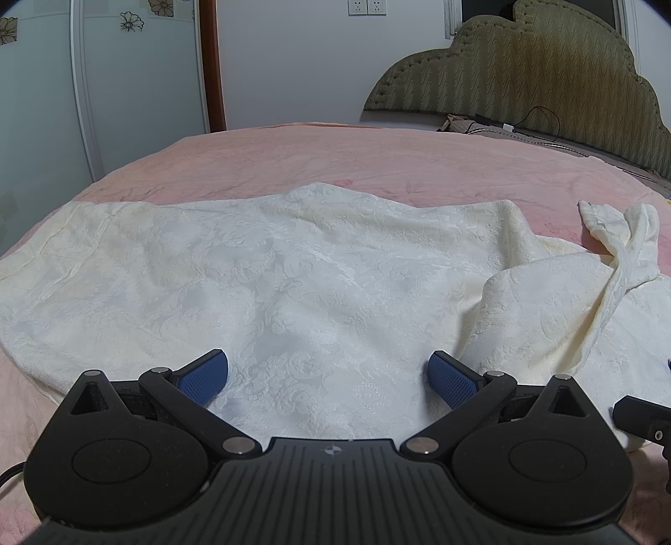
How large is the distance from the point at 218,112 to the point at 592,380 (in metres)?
1.797

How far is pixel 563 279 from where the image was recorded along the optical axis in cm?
15.4

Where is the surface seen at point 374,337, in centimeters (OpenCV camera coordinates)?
(1.9, 2.8, 16.2)

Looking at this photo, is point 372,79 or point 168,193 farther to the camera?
point 372,79

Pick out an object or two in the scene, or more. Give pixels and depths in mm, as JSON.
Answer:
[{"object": "pink bedspread", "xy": [378, 168], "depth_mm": 414}, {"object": "pants", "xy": [273, 285], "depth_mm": 196}]

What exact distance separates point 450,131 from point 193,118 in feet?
4.001

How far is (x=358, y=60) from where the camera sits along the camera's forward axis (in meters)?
1.201

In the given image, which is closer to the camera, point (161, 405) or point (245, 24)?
point (161, 405)

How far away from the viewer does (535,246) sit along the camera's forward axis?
19.6 centimetres

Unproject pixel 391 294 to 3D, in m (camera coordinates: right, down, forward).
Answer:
(0.032, 0.006, 0.185)

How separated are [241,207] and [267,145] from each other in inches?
11.88

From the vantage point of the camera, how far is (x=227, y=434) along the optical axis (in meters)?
0.067

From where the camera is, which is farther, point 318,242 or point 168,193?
point 168,193

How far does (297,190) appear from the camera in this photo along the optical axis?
294 mm

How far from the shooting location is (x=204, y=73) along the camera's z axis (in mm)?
1265

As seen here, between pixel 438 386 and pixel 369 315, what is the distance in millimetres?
59

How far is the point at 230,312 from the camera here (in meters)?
0.184

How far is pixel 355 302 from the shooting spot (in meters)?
0.181
